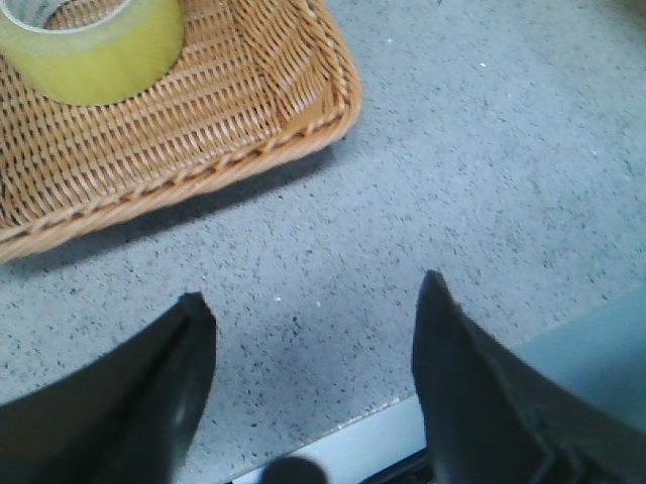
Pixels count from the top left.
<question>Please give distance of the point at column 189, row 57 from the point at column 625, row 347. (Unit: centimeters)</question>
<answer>Around 32.4 cm, point to point.</answer>
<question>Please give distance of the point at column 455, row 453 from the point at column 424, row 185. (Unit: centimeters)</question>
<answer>Around 23.7 cm, point to point.</answer>
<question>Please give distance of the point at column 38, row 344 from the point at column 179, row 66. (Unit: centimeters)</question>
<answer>Around 19.1 cm, point to point.</answer>
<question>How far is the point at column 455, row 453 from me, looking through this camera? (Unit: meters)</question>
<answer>Estimated at 0.095 m.</answer>
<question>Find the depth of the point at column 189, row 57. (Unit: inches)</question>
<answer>About 13.2 in from the camera.</answer>
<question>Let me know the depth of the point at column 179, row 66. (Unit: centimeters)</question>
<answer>33.3 cm.</answer>
